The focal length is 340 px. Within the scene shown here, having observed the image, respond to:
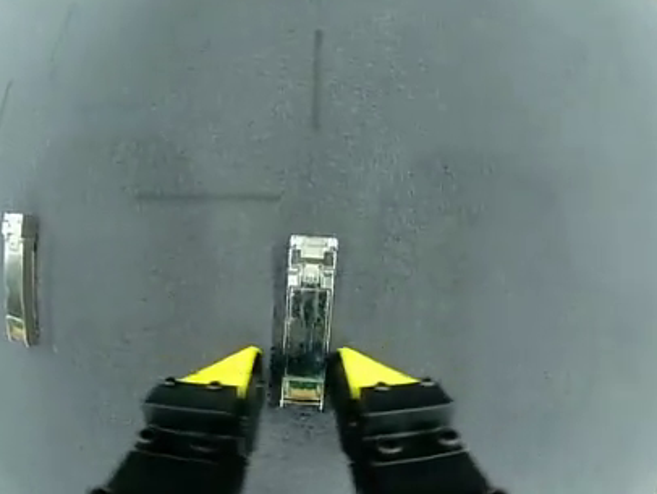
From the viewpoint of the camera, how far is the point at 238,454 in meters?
0.07

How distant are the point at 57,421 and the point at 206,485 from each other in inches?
4.60

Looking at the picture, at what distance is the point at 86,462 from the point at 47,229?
110 millimetres

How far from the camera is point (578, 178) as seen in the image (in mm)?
120

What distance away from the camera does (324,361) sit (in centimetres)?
10.8

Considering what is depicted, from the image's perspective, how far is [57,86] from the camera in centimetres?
10.8

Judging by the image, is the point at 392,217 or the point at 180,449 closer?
the point at 180,449

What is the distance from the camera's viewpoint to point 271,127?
0.11m

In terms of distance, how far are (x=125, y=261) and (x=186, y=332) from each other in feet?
0.12

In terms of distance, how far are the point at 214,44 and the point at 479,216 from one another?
12.2cm

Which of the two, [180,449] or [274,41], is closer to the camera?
[180,449]

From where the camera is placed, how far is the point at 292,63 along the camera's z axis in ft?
0.37

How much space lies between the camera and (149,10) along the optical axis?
0.11 metres

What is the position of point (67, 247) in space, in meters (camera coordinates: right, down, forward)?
(-0.105, 0.002, 0.108)

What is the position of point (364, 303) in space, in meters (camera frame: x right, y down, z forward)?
(0.012, 0.019, 0.114)

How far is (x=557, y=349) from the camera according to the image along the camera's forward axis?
0.12 meters

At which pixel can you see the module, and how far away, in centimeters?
[306,292], 10.8 centimeters
